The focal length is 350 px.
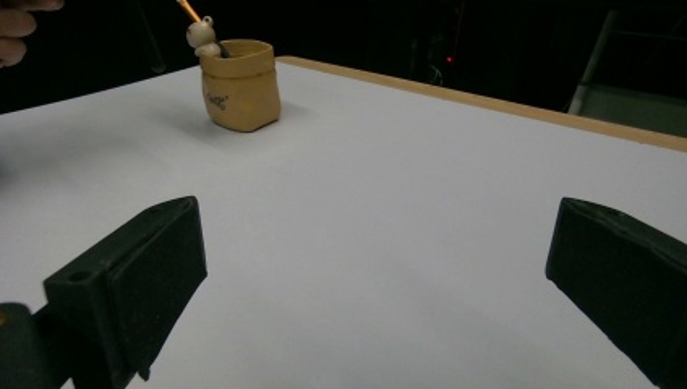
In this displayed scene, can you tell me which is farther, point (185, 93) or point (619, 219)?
point (185, 93)

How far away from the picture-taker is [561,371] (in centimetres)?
15.5

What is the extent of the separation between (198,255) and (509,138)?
0.33 m

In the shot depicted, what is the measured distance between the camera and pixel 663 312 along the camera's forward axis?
0.211 feet

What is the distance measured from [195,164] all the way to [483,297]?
0.26 m

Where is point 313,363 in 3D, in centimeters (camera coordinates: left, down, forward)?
(1.3, 7.8, 16.1)

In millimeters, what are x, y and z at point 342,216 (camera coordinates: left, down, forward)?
(0, 16, 251)

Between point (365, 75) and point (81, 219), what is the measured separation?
0.46 metres

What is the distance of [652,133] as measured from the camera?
38.8 centimetres

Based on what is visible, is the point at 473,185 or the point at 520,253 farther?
the point at 473,185

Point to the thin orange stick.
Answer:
[188, 8]

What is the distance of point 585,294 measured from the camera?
81mm

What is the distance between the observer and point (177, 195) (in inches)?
10.89

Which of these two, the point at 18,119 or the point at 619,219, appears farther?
the point at 18,119

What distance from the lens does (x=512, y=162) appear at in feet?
1.00

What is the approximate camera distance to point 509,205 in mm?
257

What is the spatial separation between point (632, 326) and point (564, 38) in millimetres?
1773

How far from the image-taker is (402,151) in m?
0.33
